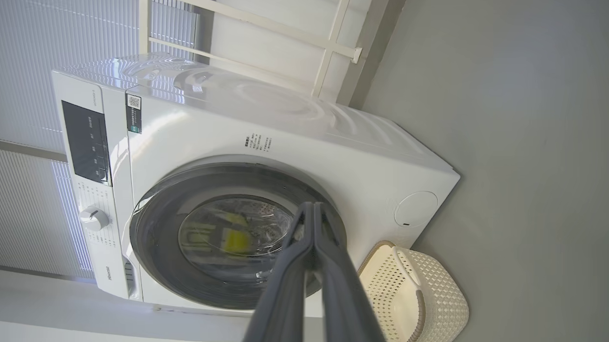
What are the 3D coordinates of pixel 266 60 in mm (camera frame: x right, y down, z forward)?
(-168, -494, 1058)

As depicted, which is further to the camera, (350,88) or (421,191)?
(350,88)

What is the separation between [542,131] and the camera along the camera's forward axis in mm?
370

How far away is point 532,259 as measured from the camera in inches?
13.88

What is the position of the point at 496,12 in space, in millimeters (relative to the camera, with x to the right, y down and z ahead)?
(417, -346, 492)

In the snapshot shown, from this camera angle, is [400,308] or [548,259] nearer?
[548,259]

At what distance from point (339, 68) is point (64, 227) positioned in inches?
75.34

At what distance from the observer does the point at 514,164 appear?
0.408 m

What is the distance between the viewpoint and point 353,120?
639 millimetres

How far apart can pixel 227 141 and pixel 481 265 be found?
51.5cm

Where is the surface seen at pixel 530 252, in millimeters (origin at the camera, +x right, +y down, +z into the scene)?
(353, 127, 357)

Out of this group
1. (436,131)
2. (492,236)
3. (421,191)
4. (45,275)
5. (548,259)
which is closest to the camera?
(548,259)

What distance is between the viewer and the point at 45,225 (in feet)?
4.720

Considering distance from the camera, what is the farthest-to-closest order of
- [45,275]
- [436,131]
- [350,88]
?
[45,275] > [350,88] > [436,131]

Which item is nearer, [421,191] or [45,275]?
[421,191]

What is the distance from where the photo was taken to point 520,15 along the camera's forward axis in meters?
0.436

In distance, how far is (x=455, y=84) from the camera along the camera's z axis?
577mm

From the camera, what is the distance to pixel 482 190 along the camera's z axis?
0.460m

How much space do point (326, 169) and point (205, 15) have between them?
921mm

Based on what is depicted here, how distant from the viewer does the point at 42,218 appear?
141.3cm

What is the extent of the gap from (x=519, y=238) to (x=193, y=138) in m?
0.566

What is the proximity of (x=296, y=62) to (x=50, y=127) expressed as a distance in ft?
4.219

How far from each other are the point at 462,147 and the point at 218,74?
2.105ft
